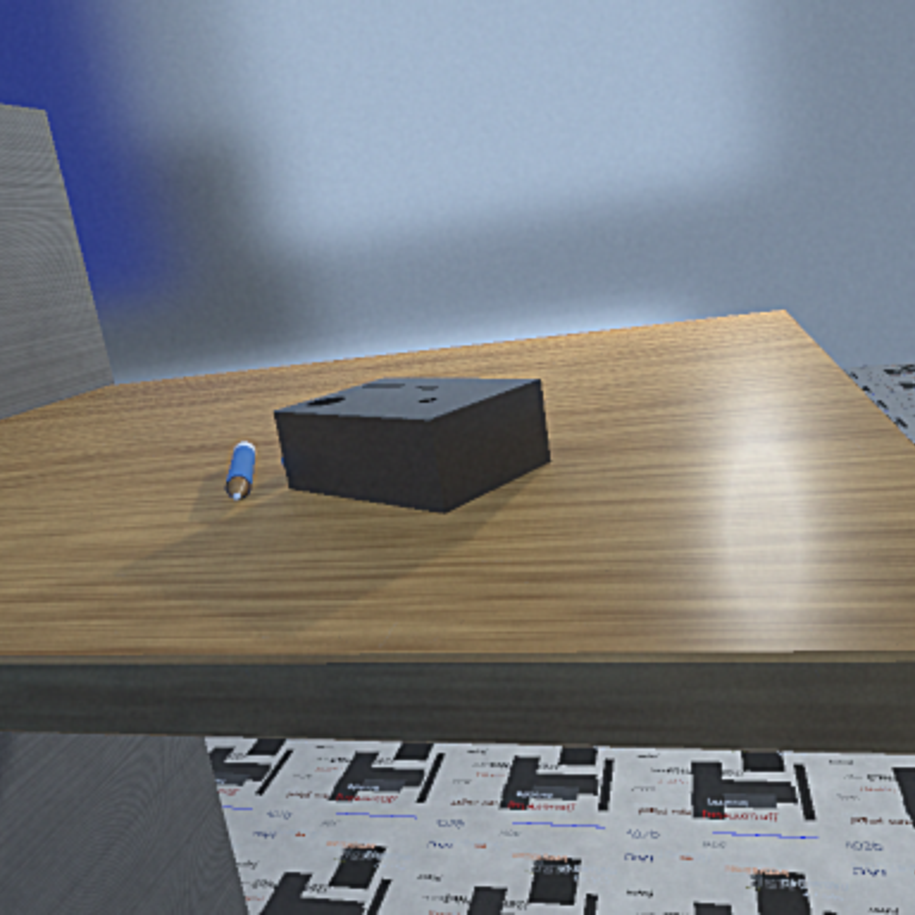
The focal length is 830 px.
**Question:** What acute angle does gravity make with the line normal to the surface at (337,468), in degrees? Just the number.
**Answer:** 90

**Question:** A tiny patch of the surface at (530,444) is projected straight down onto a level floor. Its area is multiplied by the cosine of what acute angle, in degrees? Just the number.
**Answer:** 90

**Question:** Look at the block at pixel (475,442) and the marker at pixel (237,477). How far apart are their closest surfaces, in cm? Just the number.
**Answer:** 1.8

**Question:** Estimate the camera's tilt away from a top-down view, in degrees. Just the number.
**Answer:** 75

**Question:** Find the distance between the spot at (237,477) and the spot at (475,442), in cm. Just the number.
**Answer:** 13.4

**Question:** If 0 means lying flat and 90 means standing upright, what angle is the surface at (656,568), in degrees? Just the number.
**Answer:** 0

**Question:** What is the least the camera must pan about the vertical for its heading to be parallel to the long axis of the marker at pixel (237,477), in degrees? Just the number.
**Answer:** 10

